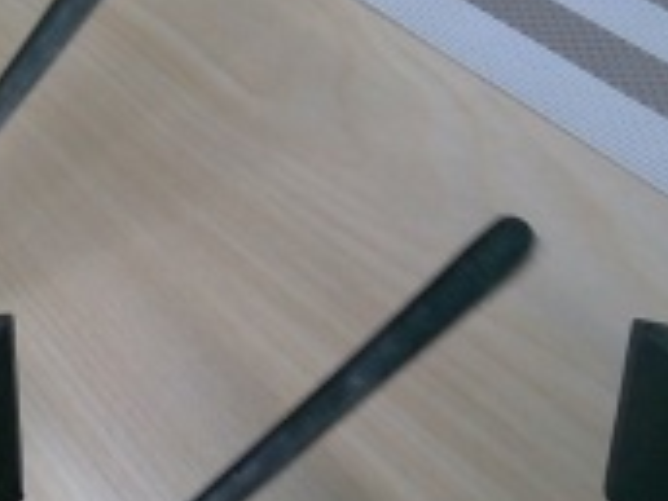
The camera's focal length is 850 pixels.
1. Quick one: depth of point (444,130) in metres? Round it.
Approx. 0.19 meters
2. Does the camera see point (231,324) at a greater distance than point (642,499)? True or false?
True
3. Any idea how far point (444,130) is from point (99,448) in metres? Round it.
Approx. 0.10 meters
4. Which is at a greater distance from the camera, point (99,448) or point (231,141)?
Point (231,141)
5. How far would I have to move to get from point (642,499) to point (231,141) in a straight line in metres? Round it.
Approx. 0.13 meters
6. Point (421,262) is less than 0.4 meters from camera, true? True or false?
True
